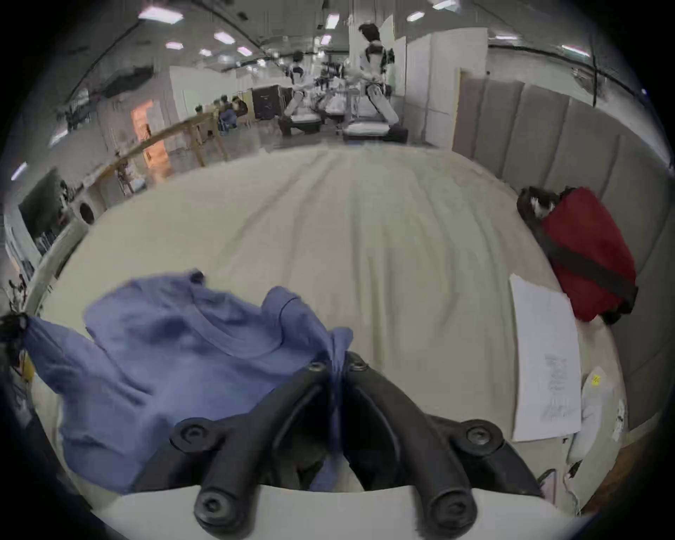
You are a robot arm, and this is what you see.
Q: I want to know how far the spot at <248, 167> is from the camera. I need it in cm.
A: Approximately 55.1 cm
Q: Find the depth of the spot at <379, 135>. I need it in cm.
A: Approximately 169.1 cm
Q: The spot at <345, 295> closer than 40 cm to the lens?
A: Yes
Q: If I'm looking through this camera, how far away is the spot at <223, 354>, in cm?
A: Approximately 14.4 cm
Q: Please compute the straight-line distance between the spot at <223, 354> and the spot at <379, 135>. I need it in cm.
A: Approximately 217.1 cm
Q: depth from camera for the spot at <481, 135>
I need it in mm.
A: Approximately 453 mm
